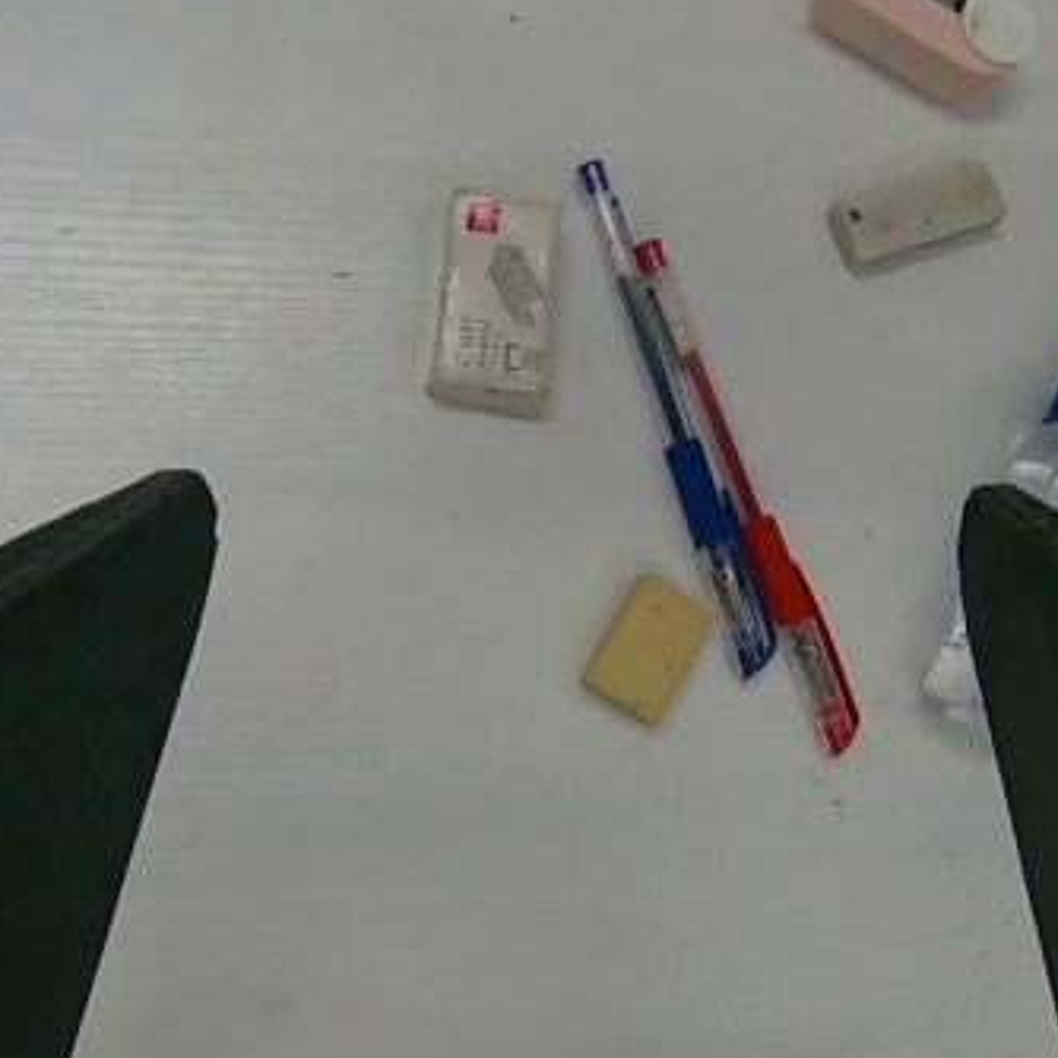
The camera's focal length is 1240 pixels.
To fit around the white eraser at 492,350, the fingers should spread 1.1 inches.
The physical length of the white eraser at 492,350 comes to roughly 2.2 inches.
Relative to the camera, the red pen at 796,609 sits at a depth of 13.1 inches.
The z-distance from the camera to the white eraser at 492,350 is 12.7 inches.
